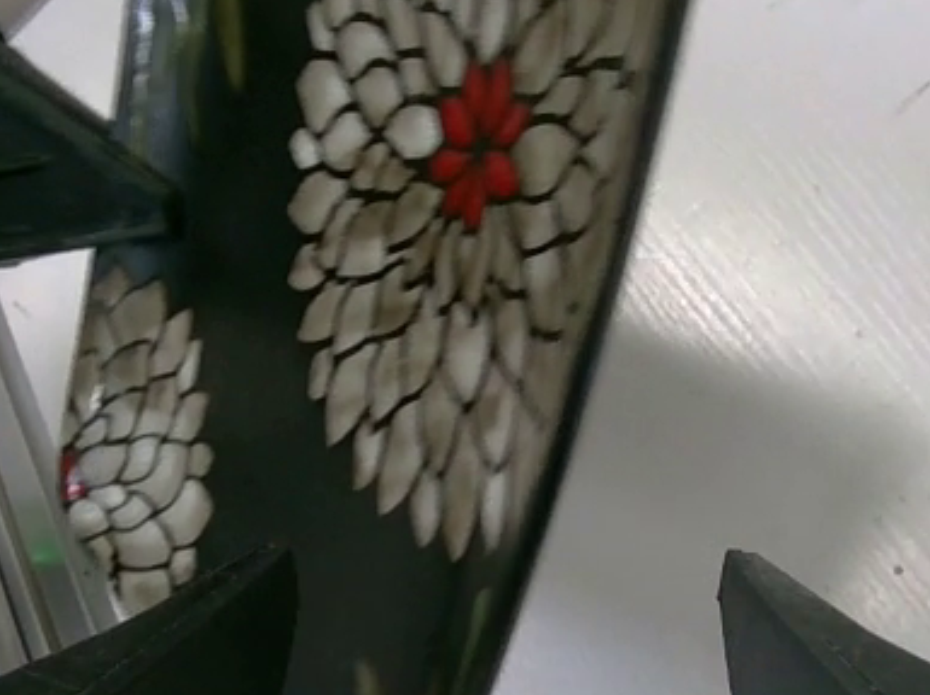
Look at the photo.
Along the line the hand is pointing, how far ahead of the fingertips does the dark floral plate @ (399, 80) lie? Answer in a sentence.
Measured along the approach axis, the fingertips are short of the dark floral plate @ (399, 80) by 8.3 centimetres.

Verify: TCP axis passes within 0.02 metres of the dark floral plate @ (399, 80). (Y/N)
N

